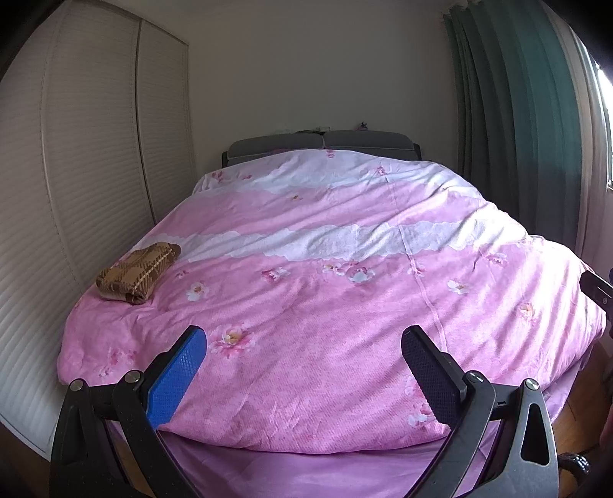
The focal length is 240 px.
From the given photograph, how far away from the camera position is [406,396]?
277 mm

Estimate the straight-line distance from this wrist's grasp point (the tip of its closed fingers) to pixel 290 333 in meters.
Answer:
0.268

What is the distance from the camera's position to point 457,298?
0.418 m

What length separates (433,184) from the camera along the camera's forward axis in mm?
833

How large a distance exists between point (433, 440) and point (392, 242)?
502 millimetres

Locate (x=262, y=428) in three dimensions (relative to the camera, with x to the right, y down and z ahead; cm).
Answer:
(-5.6, 22.9, 25.6)

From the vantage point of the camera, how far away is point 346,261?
581 millimetres

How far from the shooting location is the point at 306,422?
0.261m

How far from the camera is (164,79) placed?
138.5cm

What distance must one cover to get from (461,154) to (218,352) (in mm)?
2839

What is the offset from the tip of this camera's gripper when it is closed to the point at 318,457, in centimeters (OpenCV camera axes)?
(1.9, 23.0, 10.0)

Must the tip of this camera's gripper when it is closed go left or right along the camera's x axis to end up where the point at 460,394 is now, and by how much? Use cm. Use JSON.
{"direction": "right", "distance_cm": 5.3}

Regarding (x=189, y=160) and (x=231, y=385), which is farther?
(x=189, y=160)

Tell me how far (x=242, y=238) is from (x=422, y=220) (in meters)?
0.555

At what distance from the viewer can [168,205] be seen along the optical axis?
1814 millimetres

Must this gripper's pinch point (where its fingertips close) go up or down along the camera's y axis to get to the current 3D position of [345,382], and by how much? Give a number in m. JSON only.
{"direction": "down", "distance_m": 0.144}

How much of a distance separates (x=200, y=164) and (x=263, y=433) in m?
2.635

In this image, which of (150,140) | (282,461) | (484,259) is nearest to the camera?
(282,461)

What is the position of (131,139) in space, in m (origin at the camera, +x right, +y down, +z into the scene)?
(-1.246, -0.861, 1.199)

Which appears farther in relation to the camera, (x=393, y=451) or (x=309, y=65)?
(x=309, y=65)

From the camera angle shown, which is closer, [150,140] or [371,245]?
[371,245]

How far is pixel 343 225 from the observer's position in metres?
0.685

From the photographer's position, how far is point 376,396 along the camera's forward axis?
0.284 metres

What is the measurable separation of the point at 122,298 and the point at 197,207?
0.523m

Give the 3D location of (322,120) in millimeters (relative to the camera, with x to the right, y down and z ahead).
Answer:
(193, -1403, 2103)

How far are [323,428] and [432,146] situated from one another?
110.27 inches

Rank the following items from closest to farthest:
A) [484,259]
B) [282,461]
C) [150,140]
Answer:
[282,461] < [484,259] < [150,140]
